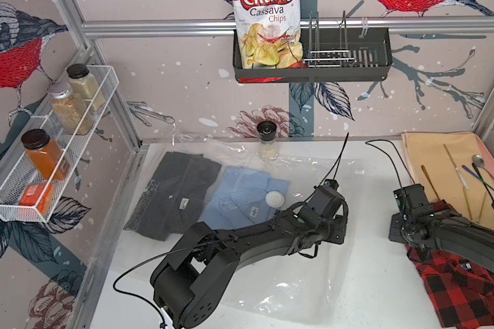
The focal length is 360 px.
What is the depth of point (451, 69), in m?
1.115
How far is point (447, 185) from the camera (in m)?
1.101
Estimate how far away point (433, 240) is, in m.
0.681
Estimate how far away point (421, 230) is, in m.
0.698
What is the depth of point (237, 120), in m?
1.235
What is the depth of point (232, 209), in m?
1.017
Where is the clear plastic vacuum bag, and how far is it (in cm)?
(231, 184), 105.3 cm
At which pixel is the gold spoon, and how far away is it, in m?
(424, 172), 1.140 m
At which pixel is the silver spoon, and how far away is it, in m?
(478, 161), 1.157 m
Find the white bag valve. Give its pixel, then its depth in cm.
(273, 198), 104.3 cm
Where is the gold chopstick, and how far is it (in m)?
(465, 187), 1.093 m
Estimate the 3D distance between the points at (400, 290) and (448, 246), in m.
0.303
